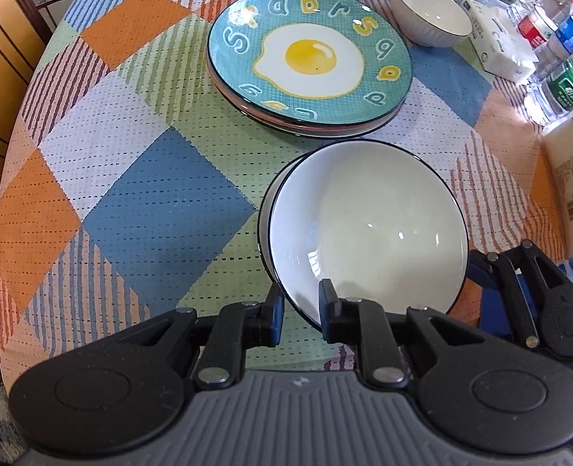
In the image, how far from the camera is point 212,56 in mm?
219

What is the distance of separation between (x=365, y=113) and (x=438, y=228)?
12.4cm

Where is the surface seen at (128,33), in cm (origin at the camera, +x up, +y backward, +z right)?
(24.5, -27.0, -20.2)

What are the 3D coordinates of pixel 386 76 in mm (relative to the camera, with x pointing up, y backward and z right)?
(154, -254, 99)

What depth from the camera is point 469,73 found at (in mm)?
316

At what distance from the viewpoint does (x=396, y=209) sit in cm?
17.5

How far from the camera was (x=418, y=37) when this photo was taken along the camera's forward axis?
0.29m

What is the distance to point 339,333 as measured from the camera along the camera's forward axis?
100mm

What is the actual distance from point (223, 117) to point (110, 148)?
115 millimetres

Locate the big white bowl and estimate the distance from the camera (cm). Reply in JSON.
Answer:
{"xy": [369, 228], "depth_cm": 17.6}

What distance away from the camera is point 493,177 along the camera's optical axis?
284 mm

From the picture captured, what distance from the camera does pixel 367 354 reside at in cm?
6.9

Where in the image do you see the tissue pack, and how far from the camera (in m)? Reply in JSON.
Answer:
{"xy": [495, 44], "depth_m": 0.280}

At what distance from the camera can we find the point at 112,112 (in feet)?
0.82

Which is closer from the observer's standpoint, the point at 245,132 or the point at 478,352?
the point at 478,352

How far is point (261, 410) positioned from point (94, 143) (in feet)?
0.96

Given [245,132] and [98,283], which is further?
[245,132]

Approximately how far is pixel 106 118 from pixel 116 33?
0.14 m

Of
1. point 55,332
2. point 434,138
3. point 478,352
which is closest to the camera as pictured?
point 478,352

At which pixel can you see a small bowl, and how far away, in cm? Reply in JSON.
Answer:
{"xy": [431, 14], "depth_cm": 29.6}
